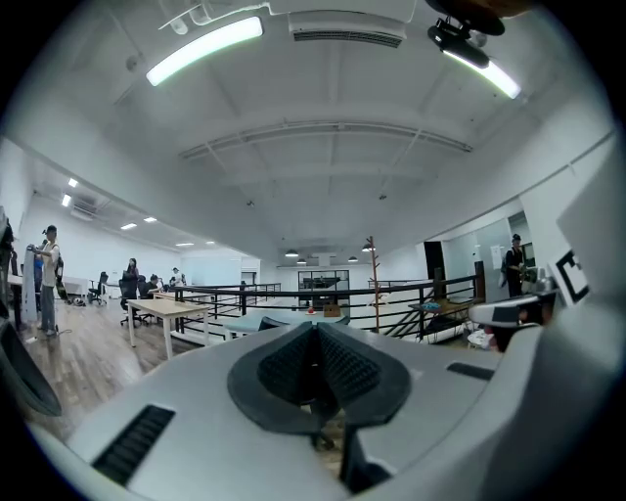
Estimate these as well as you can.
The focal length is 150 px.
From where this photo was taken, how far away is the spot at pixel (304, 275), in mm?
8149 mm
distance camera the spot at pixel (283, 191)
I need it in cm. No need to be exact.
419 cm
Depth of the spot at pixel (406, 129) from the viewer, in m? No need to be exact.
1.82 m
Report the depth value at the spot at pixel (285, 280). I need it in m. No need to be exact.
8.01 m
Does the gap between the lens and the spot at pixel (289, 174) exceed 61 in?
yes
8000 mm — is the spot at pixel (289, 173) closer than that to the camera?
yes
